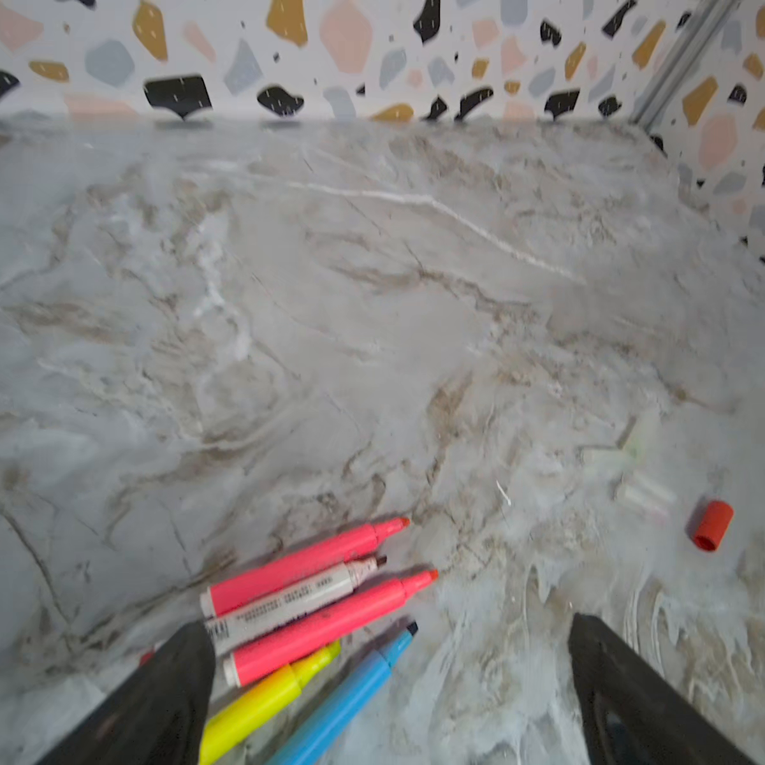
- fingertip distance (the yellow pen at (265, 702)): 6.2 inches.
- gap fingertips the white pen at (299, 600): 6.0 inches.
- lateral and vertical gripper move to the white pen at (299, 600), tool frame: Left by 1.9 inches, down by 4.1 inches.
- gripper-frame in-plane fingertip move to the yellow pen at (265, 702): Left by 2.4 inches, down by 5.1 inches.
